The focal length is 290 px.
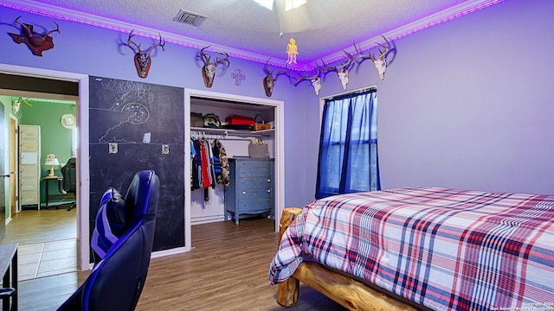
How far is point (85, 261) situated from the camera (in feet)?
9.12

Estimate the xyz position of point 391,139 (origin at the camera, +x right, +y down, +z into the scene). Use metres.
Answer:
(1.27, -0.18, 3.18)

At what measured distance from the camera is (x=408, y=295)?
129 centimetres

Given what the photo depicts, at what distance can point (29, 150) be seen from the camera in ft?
19.8

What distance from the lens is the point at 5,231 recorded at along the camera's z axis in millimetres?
4125

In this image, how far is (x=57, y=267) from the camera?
2834 millimetres

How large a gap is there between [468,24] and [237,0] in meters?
2.06

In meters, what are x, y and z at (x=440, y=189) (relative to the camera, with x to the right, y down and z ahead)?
(1.35, 0.28, 2.38)

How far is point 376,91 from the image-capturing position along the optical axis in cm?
336

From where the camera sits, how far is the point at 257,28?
302cm

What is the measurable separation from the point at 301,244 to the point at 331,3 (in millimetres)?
2062

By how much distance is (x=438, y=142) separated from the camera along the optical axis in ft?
9.11

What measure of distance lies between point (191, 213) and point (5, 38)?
3083mm

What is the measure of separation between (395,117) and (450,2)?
1.14 meters

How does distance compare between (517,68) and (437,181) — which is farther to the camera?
(437,181)

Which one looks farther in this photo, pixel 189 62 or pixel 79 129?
pixel 189 62

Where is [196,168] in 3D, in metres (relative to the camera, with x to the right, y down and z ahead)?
(-1.21, 0.19, 4.29)

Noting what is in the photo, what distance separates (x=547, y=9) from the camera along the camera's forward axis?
7.04 ft

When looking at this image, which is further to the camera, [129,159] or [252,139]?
[252,139]

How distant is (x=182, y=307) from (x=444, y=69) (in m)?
3.05

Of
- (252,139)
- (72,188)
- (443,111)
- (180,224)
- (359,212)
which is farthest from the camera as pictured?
(72,188)

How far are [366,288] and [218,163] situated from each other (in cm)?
341

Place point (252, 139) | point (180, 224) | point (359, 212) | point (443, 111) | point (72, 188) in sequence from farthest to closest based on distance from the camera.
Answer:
point (72, 188)
point (252, 139)
point (180, 224)
point (443, 111)
point (359, 212)
